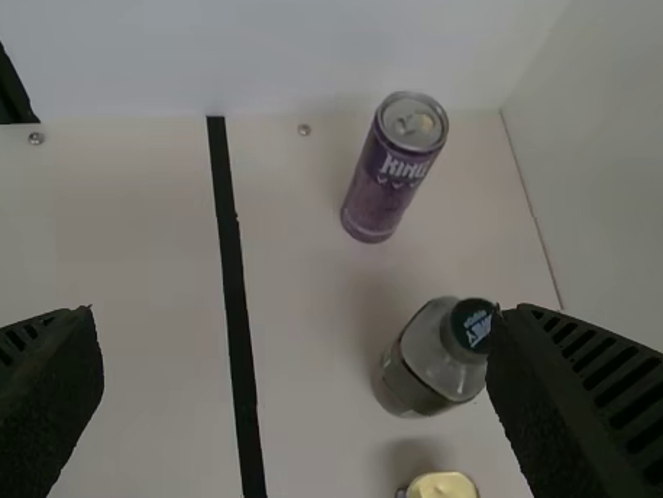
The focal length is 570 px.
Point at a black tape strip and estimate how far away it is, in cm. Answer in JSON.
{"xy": [229, 236], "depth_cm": 52.5}
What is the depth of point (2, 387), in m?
0.085
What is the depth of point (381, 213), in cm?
49.4
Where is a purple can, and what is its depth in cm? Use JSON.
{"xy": [407, 138], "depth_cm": 41.3}
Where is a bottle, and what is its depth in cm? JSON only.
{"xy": [432, 369], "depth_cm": 37.3}
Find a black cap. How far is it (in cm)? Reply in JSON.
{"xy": [471, 316], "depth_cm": 35.0}
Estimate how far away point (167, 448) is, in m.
0.447
